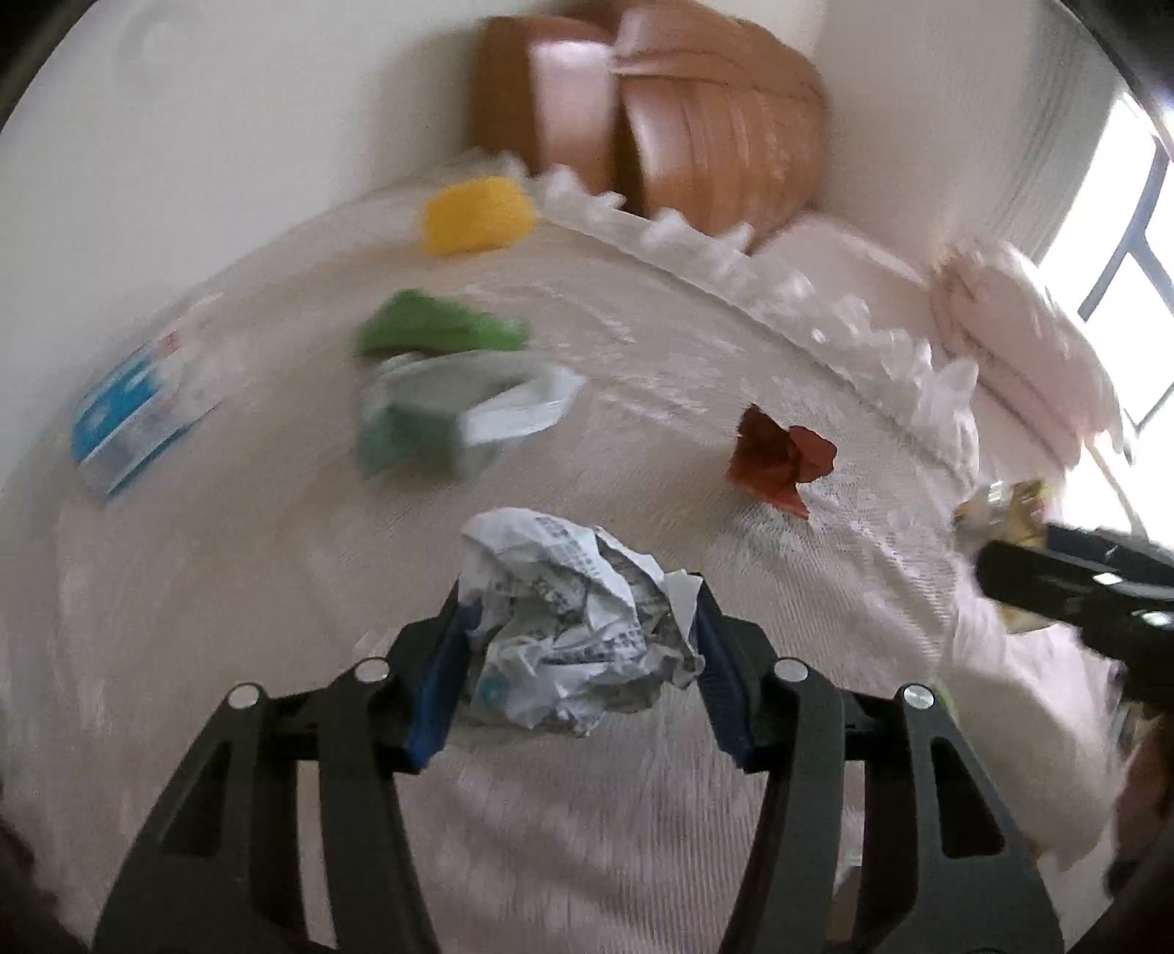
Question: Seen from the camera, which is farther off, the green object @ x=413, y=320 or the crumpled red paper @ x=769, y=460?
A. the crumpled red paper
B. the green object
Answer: B. the green object

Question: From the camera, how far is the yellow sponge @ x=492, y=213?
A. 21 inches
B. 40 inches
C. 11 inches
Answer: C. 11 inches

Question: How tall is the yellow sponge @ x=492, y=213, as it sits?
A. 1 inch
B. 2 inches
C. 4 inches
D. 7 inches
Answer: B. 2 inches

